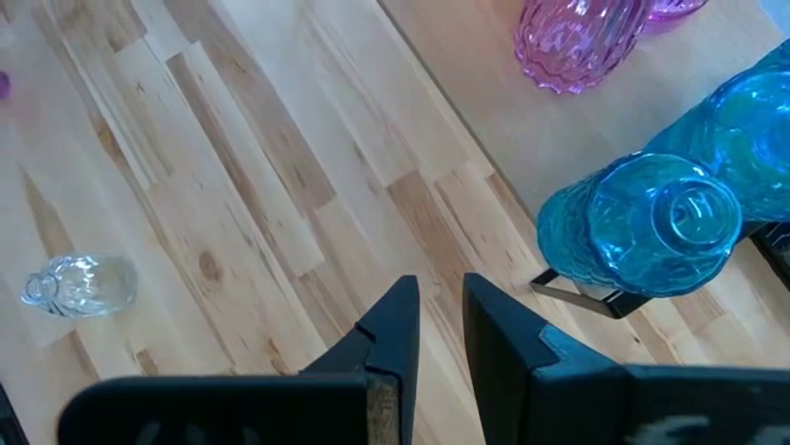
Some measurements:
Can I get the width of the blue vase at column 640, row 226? Approximately 57 mm.
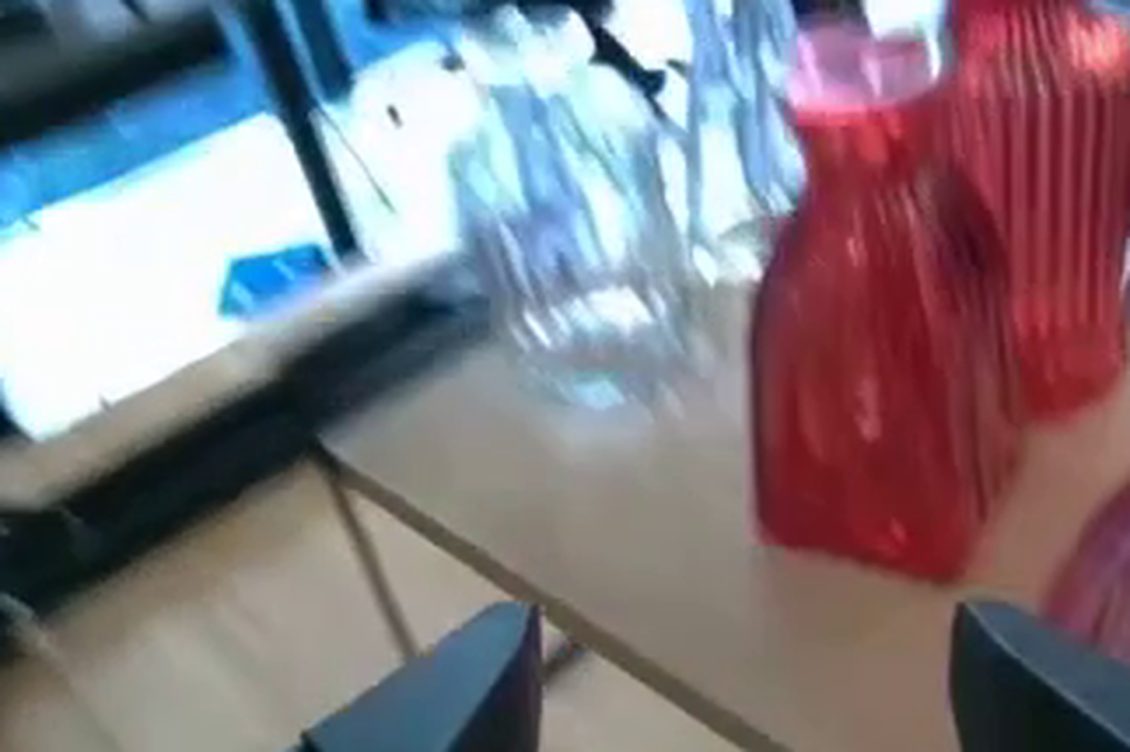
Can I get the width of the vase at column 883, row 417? Approximately 48 mm.
